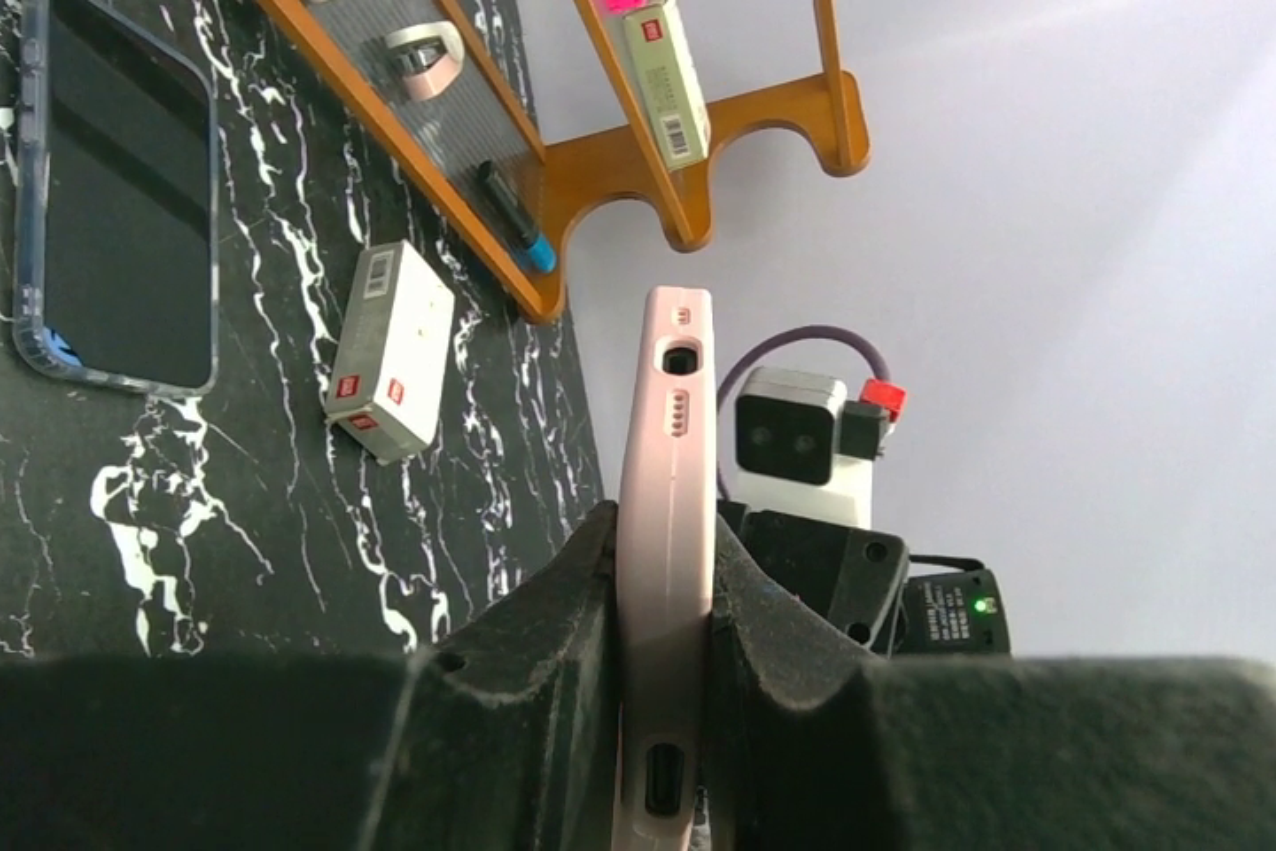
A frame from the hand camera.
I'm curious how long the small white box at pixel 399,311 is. around 119 mm
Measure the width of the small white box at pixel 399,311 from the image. around 60 mm
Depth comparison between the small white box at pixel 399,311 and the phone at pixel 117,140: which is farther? the small white box
